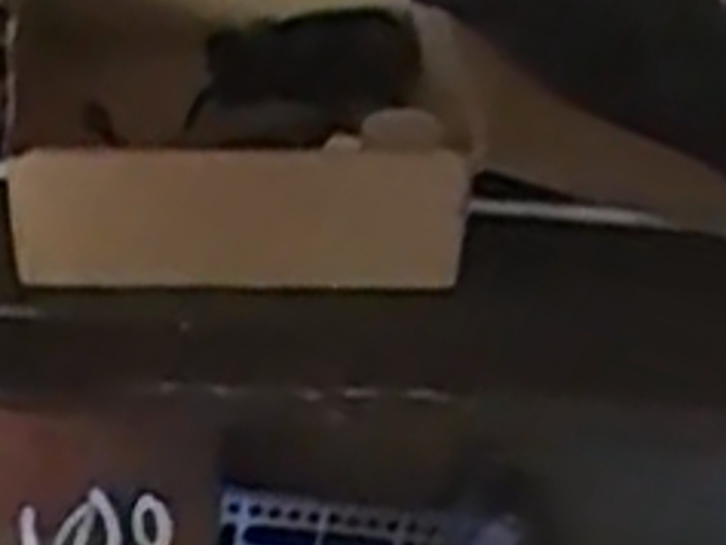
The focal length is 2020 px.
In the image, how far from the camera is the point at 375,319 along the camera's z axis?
915mm

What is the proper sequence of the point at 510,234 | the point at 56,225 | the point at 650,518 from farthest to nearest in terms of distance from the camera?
the point at 650,518 → the point at 510,234 → the point at 56,225

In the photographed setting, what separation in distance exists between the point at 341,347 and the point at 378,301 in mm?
45

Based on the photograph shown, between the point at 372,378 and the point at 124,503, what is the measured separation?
0.143 meters

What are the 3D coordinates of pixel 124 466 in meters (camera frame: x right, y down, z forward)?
(-0.107, 0.087, 0.898)

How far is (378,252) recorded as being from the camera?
3.028 feet

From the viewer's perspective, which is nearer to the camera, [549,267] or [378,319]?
[378,319]

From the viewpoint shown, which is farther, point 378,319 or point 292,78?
point 292,78

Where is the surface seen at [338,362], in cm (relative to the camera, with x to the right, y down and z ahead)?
(-1.1, 3.9, 86.7)

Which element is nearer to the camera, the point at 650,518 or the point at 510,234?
the point at 510,234

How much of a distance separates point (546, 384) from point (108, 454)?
7.59 inches

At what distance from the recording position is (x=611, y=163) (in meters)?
0.972

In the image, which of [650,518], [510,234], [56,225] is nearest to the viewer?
[56,225]

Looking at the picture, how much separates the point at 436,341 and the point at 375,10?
0.276m

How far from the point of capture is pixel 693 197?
3.150 ft

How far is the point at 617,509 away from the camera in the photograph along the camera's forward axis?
145.4 centimetres

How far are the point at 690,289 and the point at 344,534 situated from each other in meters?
0.566

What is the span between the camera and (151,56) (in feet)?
3.519

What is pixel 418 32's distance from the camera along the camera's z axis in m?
1.079

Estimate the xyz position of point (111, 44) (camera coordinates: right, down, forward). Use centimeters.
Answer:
(-13.3, -12.1, 107.0)

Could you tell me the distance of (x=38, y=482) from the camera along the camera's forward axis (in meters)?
0.897

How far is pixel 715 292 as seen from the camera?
102.7 cm

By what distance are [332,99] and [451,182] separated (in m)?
0.167
